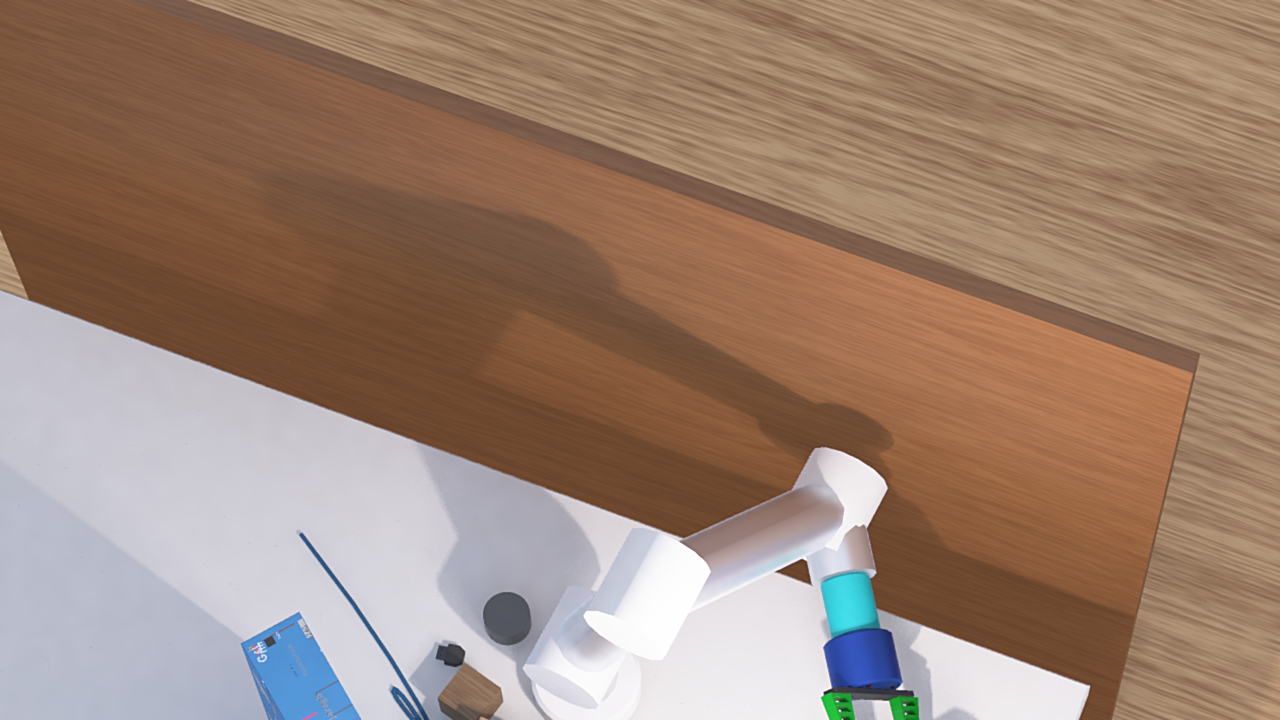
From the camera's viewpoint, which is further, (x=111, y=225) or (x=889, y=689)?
(x=111, y=225)

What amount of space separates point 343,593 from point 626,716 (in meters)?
0.307

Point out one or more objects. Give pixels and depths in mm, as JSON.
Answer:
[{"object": "cube", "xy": [470, 696], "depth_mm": 4028}]

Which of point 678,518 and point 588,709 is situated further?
point 678,518

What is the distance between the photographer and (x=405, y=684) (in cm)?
407.5

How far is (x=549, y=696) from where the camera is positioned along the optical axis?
4.034 meters

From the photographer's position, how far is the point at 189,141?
4.087 meters

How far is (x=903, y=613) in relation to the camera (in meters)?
4.524

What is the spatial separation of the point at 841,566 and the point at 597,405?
44.7 cm

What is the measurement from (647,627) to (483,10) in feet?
5.352

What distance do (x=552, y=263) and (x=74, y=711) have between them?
2.090 feet

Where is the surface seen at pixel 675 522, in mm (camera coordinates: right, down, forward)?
(38, 175, 4544)

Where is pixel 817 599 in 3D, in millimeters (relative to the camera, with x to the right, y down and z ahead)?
(172, 233, 4100)

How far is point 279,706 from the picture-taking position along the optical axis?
3.792 m

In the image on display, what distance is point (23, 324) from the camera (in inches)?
166.81

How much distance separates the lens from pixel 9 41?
158.80 inches

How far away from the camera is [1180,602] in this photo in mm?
4830
